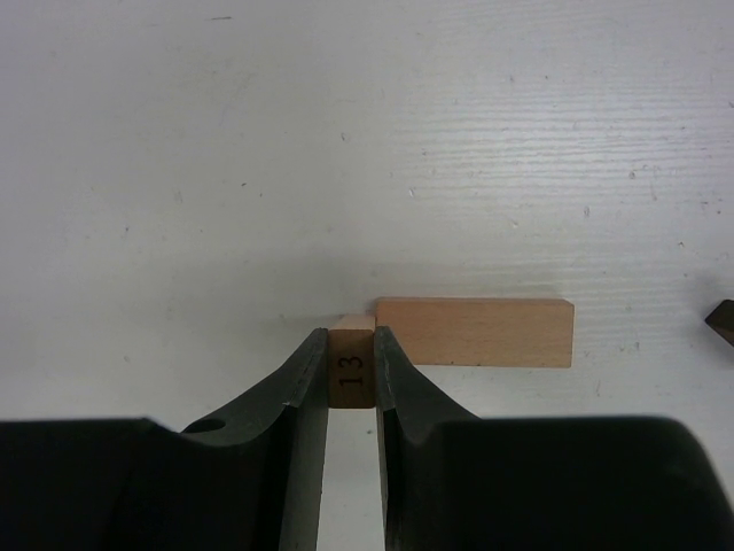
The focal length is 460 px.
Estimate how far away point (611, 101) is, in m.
0.203
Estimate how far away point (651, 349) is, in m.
0.215
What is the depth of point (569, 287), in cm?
21.5
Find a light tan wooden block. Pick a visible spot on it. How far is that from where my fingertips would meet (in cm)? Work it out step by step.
Where the fingertips would meet: pixel (353, 337), depth ≈ 14.9 cm
Light tan wooden block: pixel (439, 332), depth ≈ 21.0 cm
Ahead = object depth − fingertip depth = 21.0 − 14.9 = 6.1 cm
Right of the fingertips ≈ 3.8 cm
Down from the fingertips ≈ 0.6 cm
Distance = √(ahead² + right² + down²) = √(6.1² + 3.8² + 0.6²) = 7.2 cm
